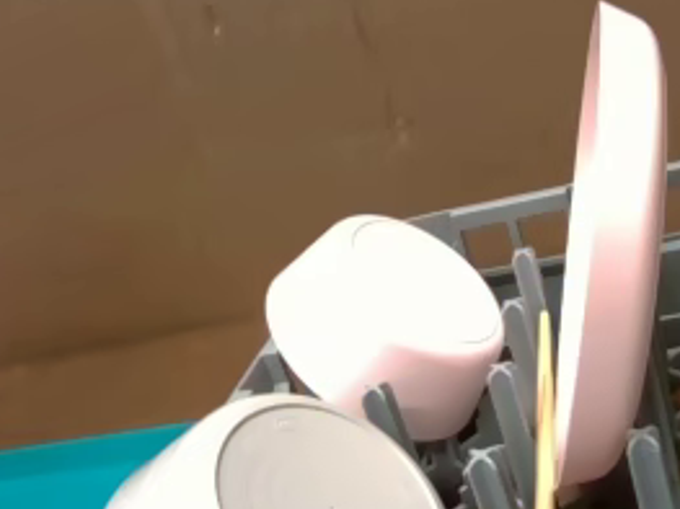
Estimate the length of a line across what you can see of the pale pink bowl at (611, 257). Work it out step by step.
Real span ≈ 15.6 cm
Opposite edges: (592, 479), (634, 16)
Span in pixels = √((634 - 592)² + (479 - 16)²) = 465 px
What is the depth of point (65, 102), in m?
0.64
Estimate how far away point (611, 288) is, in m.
0.24
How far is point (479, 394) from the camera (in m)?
0.39
